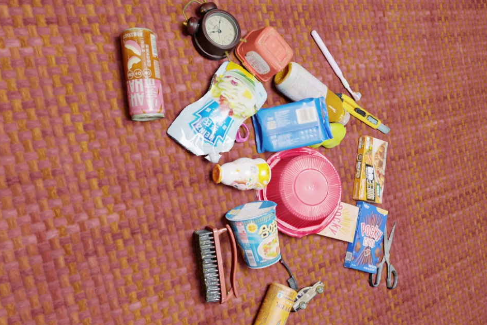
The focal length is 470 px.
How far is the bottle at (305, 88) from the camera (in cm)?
101.3
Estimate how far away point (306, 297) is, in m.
0.987
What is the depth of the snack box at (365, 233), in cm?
112.2
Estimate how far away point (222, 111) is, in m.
0.872
